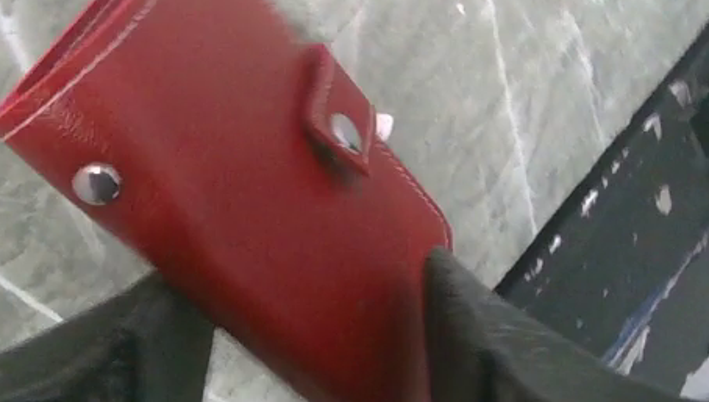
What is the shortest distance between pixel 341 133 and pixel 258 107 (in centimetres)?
2.2

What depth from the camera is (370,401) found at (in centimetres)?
13.2

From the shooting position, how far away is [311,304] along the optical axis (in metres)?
0.12

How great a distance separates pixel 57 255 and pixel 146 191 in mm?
62

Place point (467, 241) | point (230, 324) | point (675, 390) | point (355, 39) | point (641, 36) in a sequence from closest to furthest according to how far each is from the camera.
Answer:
1. point (230, 324)
2. point (355, 39)
3. point (467, 241)
4. point (641, 36)
5. point (675, 390)

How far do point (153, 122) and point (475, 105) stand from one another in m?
0.12

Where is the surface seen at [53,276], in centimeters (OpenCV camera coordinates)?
(-6.9, 1.7, 15.4)

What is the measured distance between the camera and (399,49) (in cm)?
18.8

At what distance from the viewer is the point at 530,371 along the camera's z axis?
0.264 ft

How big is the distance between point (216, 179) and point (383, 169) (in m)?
0.05

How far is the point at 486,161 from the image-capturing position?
0.21 metres

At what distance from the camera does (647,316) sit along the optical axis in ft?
0.88

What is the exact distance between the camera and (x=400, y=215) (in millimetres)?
151

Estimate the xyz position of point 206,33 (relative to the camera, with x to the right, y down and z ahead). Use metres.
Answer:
(-0.026, -0.030, 0.119)

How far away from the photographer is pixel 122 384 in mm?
83

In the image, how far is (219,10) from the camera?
4.79 inches

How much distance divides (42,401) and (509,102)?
0.572 feet

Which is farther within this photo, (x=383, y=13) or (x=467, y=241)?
(x=467, y=241)

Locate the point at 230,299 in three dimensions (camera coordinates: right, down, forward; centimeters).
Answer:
(-2.1, 1.7, 11.5)

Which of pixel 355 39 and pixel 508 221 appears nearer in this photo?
pixel 355 39

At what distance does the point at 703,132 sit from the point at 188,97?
21.8 centimetres

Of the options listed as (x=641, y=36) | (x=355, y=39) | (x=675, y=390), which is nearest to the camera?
(x=355, y=39)

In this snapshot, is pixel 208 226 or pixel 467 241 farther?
pixel 467 241
